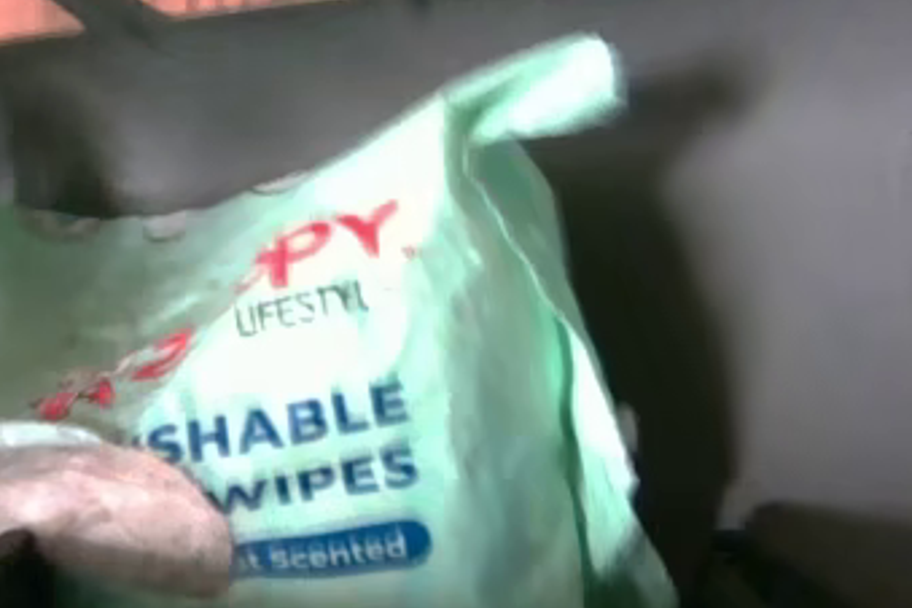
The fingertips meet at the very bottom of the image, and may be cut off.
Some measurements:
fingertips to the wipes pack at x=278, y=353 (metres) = 0.031
